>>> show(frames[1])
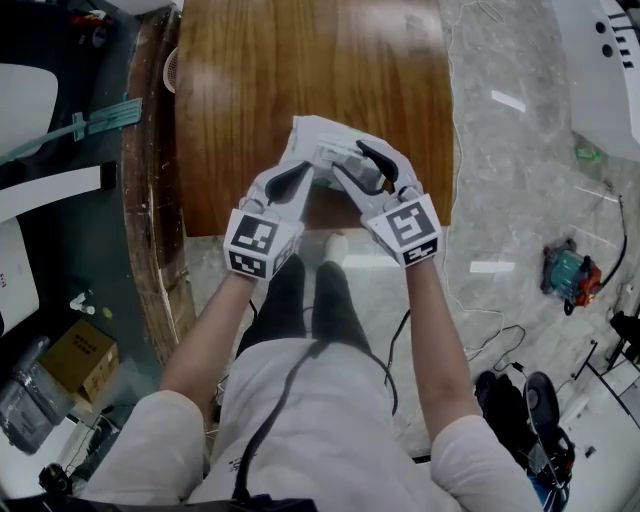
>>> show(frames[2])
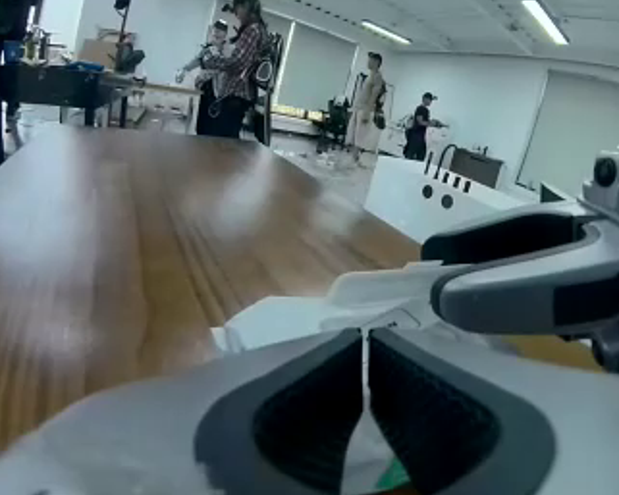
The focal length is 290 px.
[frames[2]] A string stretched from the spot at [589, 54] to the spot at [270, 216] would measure 5.1m.
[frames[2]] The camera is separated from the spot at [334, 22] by 3.9m.
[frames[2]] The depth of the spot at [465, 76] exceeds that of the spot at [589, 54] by 1.6m.
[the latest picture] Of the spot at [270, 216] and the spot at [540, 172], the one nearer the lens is the spot at [270, 216].
